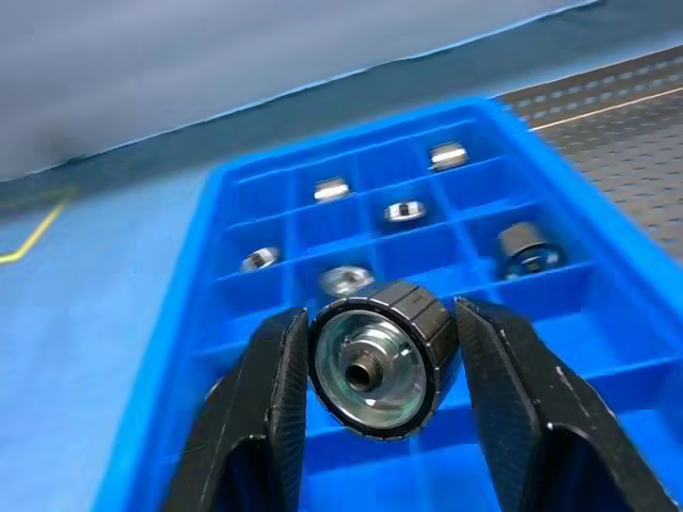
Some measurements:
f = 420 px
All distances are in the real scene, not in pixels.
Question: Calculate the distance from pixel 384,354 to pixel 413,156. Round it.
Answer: 27 cm

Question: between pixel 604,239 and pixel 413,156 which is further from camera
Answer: Pixel 413,156

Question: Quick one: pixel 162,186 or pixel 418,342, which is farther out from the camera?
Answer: Pixel 162,186

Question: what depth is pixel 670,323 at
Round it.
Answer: 16 cm

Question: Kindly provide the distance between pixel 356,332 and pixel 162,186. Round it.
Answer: 47 cm

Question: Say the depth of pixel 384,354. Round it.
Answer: 10 cm

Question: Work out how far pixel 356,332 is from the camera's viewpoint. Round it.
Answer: 10 cm

